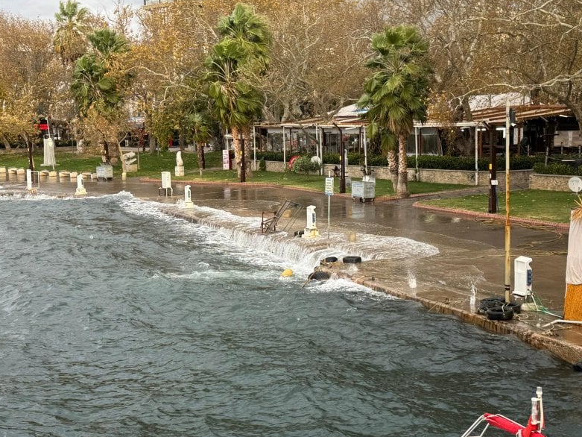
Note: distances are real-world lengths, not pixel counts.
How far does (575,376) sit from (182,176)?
4250cm

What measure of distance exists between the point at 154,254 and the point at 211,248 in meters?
2.06

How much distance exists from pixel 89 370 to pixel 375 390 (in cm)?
596

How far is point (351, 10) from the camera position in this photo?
57706 mm

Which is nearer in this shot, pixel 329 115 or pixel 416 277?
pixel 416 277

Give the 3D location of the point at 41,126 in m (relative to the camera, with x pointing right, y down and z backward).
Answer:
(-25.10, -9.26, -75.33)

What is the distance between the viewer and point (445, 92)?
39.8 m

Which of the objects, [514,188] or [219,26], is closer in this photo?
[514,188]

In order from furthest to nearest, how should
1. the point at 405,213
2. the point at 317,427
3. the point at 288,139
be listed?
the point at 288,139 > the point at 405,213 > the point at 317,427

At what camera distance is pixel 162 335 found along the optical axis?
17.4m

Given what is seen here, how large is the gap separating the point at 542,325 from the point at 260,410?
6.24 m

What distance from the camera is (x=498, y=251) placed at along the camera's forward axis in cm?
2267

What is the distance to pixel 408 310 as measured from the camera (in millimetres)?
17611

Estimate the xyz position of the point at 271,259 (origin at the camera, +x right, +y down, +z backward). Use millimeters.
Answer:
(-652, 1372, -25168)

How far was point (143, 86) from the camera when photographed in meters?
64.2

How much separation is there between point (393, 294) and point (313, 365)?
4.48m

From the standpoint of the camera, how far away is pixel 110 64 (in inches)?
2240

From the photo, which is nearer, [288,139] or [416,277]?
[416,277]

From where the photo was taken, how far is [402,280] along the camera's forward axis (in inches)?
777

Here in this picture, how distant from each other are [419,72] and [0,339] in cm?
2299

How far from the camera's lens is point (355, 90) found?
56577 millimetres

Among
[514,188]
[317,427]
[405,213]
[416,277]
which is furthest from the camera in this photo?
[514,188]

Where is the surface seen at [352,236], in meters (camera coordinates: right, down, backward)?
(2.17, 0.61, -26.03)
